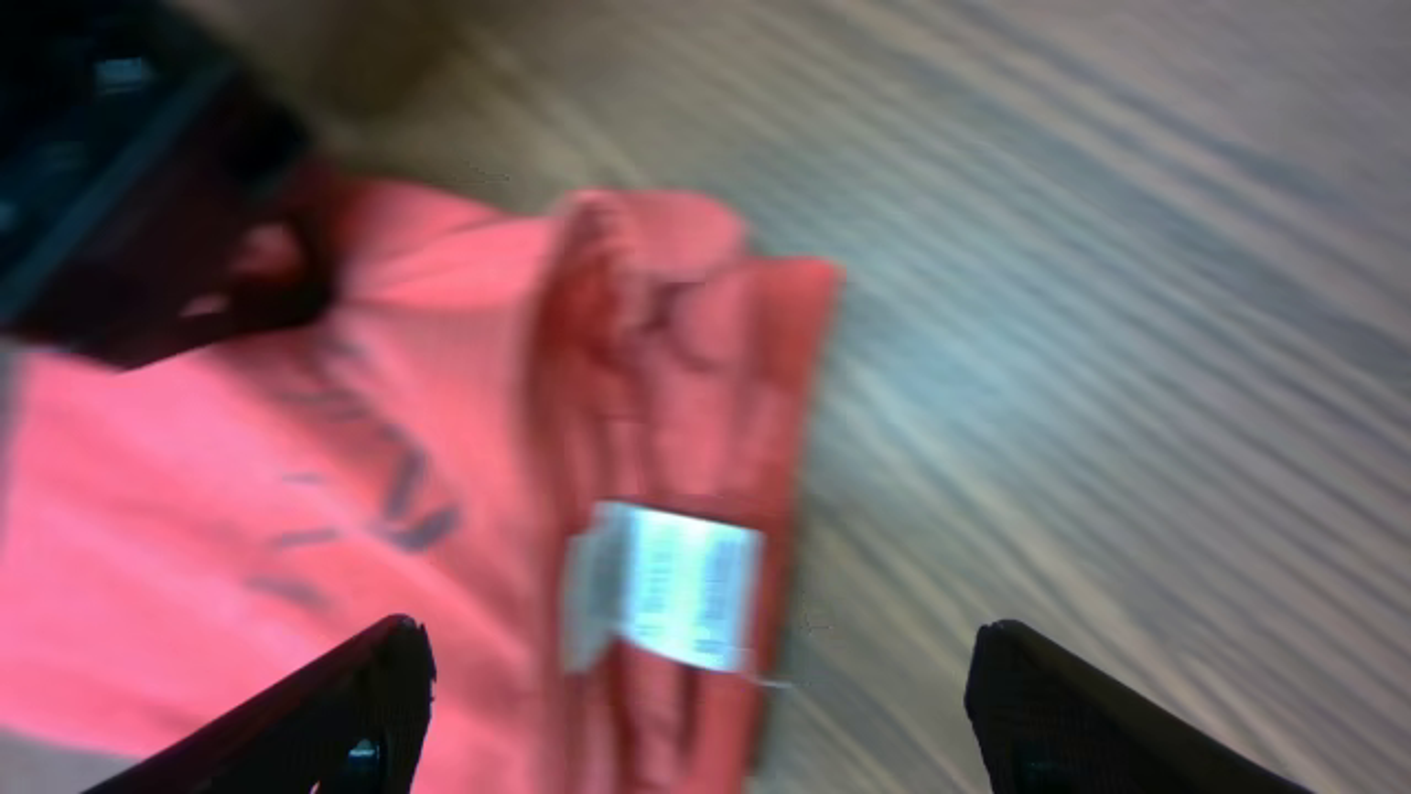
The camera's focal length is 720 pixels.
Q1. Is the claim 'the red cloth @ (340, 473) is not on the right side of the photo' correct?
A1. Yes

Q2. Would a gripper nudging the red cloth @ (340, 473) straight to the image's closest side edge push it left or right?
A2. Left

